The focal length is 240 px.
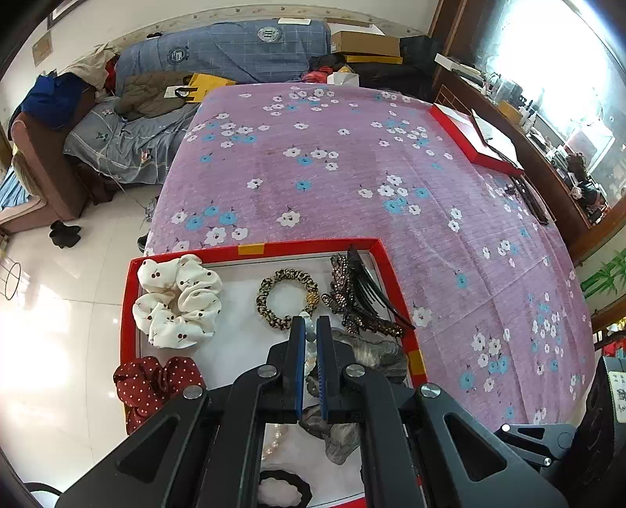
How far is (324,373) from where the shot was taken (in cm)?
8.1

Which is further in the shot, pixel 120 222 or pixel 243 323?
pixel 120 222

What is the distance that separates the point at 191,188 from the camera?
28.6 cm

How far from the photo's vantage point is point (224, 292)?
0.219 meters

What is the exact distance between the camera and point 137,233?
1088 mm

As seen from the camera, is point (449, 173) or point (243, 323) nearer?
point (243, 323)

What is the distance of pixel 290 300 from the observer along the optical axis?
227 millimetres

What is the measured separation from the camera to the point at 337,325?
224mm

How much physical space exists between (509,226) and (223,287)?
0.511 metres

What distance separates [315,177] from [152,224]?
0.233 m

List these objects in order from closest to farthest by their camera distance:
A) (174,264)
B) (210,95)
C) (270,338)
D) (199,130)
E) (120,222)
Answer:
(174,264) < (270,338) < (199,130) < (210,95) < (120,222)

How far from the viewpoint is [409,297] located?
0.257 m

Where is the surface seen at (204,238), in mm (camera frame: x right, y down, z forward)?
(-122, -26, 254)

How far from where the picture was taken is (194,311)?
183 mm

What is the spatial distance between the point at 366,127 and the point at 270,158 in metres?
0.224

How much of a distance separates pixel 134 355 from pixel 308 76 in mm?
1383

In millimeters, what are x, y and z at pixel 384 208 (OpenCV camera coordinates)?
(99, -72, 316)

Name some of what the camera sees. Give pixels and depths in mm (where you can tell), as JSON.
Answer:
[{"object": "leopard-print hair tie", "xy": [287, 297]}, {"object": "white cherry-print scrunchie", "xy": [176, 301], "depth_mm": 189}]
